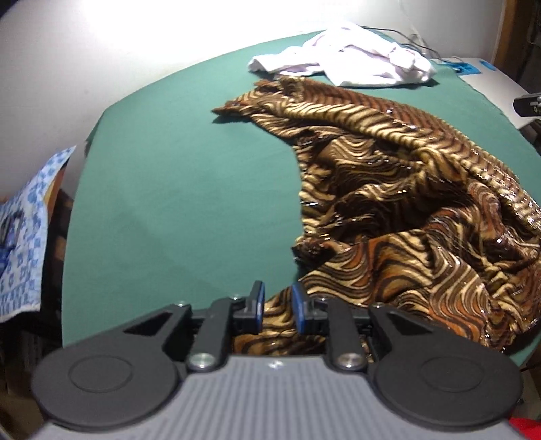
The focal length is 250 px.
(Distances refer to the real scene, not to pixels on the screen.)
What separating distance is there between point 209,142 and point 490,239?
0.36m

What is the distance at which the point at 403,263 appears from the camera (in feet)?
0.56

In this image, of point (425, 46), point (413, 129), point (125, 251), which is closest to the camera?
point (413, 129)

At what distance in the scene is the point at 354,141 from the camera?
259mm

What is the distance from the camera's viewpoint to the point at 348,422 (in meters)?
0.04

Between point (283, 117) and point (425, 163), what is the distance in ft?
0.67

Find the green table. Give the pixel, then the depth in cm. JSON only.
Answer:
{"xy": [176, 189], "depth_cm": 30.4}

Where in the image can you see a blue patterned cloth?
[24,220]

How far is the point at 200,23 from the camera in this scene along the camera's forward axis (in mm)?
455

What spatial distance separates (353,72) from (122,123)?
479 mm

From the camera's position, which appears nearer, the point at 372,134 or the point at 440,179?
the point at 440,179

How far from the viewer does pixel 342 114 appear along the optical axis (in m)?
0.26

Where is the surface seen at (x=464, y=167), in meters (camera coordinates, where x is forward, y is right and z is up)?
(0.197, 0.182, 0.060)

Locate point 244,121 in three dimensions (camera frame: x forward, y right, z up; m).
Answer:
(0.354, -0.052, 0.158)

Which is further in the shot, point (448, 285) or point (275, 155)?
point (275, 155)

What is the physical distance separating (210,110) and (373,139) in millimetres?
281

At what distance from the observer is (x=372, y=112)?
0.795ft

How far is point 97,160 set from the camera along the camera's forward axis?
38.6 centimetres

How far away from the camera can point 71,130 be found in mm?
514
